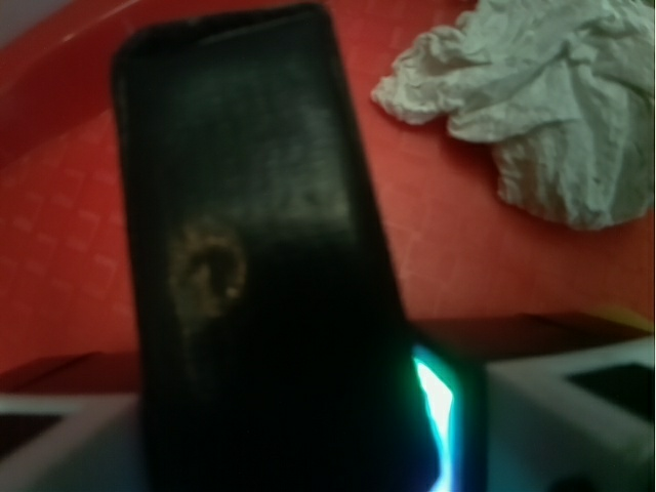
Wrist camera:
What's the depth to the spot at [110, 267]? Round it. 3 inches
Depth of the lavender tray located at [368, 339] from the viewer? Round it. I'd need a view that shows the lavender tray, and this one doesn't.
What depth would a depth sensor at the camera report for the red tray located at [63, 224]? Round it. 3 inches
